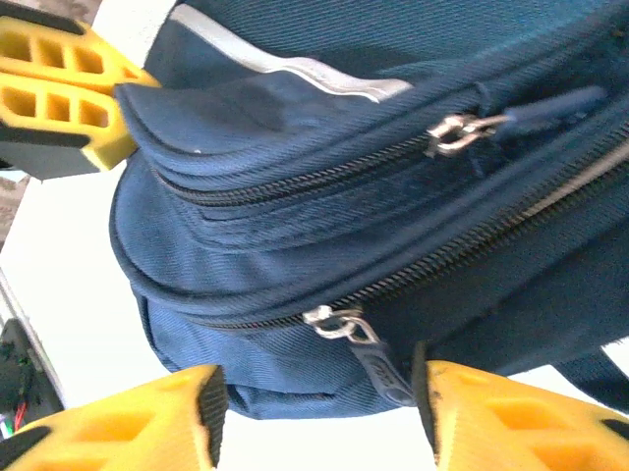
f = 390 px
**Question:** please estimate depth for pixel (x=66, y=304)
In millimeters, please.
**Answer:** about 453mm

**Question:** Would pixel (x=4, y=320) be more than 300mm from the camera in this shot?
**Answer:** yes

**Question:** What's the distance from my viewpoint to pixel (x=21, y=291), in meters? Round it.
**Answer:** about 0.53m

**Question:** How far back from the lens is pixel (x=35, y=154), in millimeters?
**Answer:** about 146mm

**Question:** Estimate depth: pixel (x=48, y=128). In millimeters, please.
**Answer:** about 142mm

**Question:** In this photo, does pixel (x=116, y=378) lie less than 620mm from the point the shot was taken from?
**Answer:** yes

